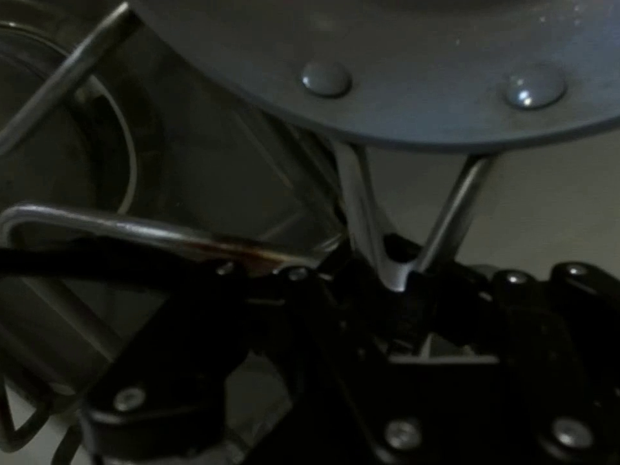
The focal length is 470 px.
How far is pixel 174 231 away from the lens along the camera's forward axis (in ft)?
0.516

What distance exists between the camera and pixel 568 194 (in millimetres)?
168

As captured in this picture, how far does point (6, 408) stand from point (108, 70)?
0.159 m

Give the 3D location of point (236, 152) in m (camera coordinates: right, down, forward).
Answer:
(-0.030, -0.032, 0.190)

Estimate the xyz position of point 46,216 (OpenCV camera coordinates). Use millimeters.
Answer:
(-89, -5, 158)

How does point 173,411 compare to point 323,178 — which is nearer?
point 173,411

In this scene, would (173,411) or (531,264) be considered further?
(531,264)

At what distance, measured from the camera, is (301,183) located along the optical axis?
188 mm

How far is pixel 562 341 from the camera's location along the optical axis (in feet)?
0.304

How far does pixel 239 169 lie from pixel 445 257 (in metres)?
0.095

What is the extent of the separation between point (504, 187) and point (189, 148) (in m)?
0.121

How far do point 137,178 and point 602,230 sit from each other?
0.590ft

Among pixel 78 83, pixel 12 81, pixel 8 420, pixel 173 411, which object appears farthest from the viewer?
pixel 8 420

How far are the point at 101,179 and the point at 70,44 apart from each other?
5.1 cm

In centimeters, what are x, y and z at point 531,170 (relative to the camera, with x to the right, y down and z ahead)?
(7.6, -2.1, 16.6)

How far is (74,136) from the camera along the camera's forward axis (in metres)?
0.171

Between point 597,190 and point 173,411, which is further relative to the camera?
point 597,190

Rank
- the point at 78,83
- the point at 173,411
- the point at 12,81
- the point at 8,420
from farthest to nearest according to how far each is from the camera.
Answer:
1. the point at 8,420
2. the point at 12,81
3. the point at 78,83
4. the point at 173,411

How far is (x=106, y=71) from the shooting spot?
178 mm

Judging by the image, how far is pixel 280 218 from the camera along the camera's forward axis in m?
0.203

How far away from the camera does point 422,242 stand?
183mm

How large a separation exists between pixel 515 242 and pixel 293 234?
0.088 m

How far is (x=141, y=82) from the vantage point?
0.592 feet
